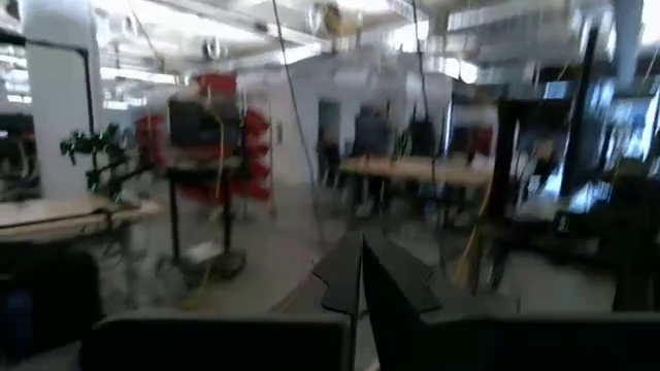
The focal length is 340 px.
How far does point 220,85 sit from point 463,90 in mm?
2777

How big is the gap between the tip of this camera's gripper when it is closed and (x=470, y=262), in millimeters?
1224

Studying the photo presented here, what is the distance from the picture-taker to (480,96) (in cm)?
384.6

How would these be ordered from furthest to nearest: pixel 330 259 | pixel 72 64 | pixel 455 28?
pixel 455 28, pixel 72 64, pixel 330 259

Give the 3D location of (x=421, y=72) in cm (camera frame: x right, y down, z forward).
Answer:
(108.3, -142.2, 407.6)

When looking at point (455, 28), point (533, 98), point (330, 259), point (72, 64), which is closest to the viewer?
point (330, 259)

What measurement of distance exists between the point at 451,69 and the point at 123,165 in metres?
3.590

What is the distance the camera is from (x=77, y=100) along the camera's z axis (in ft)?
8.137

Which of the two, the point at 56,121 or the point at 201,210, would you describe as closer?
the point at 56,121

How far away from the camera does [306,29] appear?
4.315m

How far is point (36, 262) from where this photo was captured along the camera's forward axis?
185.1 centimetres

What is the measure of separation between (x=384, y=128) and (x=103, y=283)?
327.6 cm

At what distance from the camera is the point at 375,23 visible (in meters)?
4.191

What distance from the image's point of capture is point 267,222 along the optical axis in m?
4.368

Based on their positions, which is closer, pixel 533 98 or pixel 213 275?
pixel 533 98

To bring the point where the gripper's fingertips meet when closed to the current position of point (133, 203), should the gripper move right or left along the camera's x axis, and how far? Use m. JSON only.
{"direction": "left", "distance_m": 1.304}

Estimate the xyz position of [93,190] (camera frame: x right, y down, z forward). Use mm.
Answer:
(-1749, 10, 2416)

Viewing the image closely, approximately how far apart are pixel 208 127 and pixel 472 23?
3.163 m

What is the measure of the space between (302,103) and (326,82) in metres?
0.419

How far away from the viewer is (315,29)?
4313 millimetres

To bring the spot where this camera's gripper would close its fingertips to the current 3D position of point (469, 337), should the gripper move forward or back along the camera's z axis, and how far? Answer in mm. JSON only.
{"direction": "back", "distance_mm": 68}

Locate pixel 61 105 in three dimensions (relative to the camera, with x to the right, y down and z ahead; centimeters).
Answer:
(-202.6, -62.1, 246.4)

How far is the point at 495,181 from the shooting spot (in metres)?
1.056

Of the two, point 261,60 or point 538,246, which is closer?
point 538,246

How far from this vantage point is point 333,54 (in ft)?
14.374

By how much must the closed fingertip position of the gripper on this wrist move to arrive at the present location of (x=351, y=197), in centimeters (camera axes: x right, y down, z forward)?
(21.3, 8.6, 397.4)

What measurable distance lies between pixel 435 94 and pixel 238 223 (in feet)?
9.621
